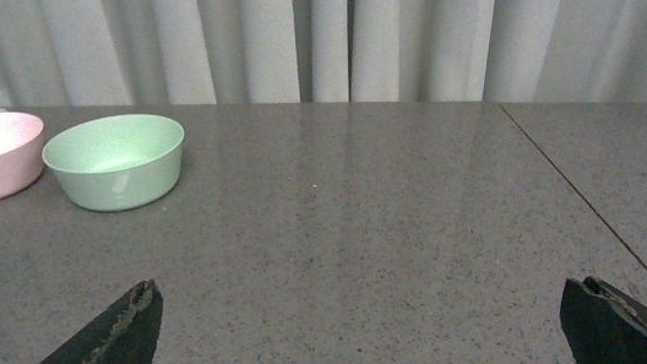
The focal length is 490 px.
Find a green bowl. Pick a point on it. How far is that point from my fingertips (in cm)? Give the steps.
Where the fingertips would meet: pixel (346, 290), depth: about 10.0 cm
Green bowl: pixel (140, 166), depth: about 39.1 cm
Ahead = object depth - fingertip depth = 39.1 - 10.0 = 29.1 cm
Right of the fingertips: about -14.3 cm
Down from the fingertips: about -3.5 cm
Distance = sqrt(ahead^2 + right^2 + down^2) = sqrt(29.1^2 + (-14.3)^2 + (-3.5)^2) = 32.6 cm
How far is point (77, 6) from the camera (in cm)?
58.9
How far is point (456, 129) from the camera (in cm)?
55.5
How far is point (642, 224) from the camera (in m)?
0.391
